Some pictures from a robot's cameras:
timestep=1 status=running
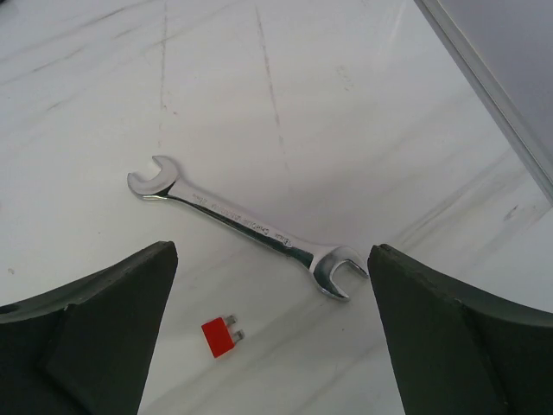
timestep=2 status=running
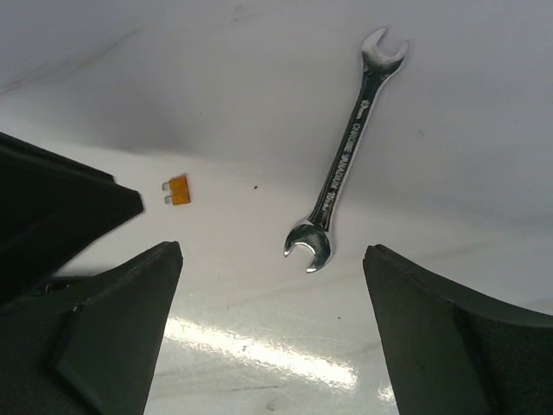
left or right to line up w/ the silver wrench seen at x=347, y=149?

Right.

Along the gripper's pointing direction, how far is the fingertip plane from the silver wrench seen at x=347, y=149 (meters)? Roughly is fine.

0.09 meters.

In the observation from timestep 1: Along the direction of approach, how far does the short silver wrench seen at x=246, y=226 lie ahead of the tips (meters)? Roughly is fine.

0.05 meters.

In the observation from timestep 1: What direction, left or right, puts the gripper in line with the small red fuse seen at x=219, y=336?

Left.

